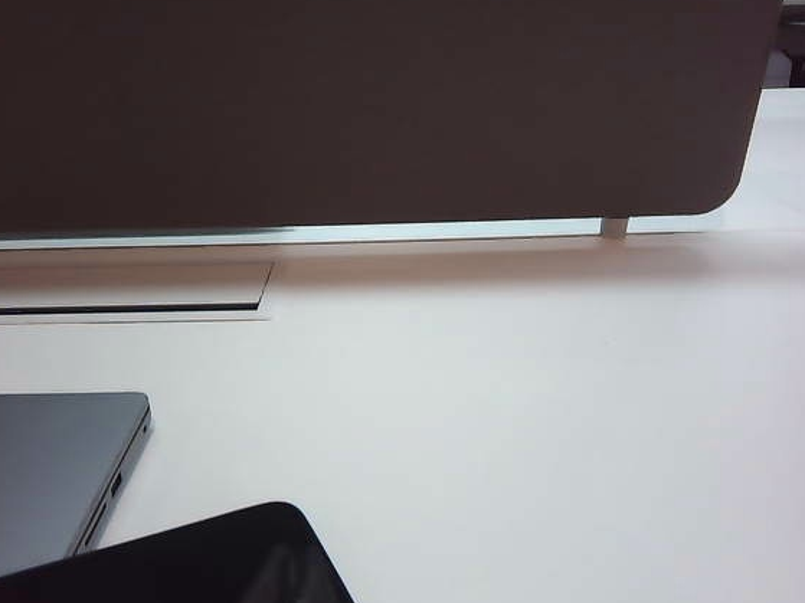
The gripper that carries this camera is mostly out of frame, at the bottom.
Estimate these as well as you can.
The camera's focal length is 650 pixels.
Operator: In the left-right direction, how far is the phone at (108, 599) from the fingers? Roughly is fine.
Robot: Something like 9 centimetres to the left.
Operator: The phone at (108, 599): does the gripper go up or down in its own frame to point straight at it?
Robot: It's down.
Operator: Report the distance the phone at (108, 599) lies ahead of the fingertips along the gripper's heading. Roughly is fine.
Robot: 10 centimetres ahead.
